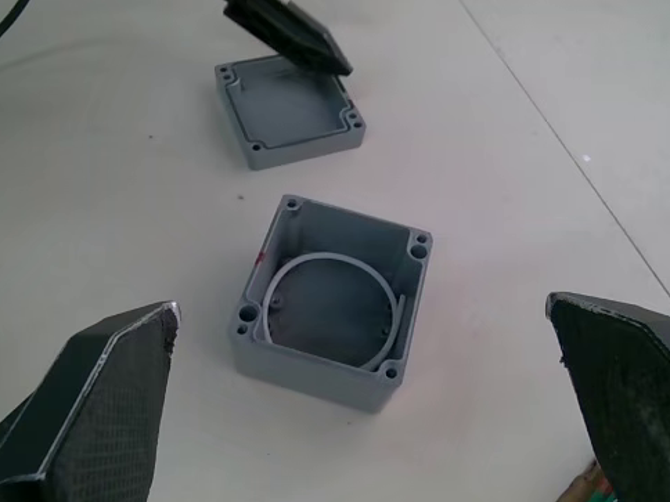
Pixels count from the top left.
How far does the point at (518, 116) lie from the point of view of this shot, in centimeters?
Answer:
approximately 36.2 centimeters
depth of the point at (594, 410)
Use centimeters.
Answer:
approximately 8.7 centimeters
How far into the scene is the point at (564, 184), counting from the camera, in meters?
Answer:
approximately 0.335 meters
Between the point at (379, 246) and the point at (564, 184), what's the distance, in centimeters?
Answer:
approximately 15.6 centimeters
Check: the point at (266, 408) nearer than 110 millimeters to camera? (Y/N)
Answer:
N
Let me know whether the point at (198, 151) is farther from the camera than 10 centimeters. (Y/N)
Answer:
Y
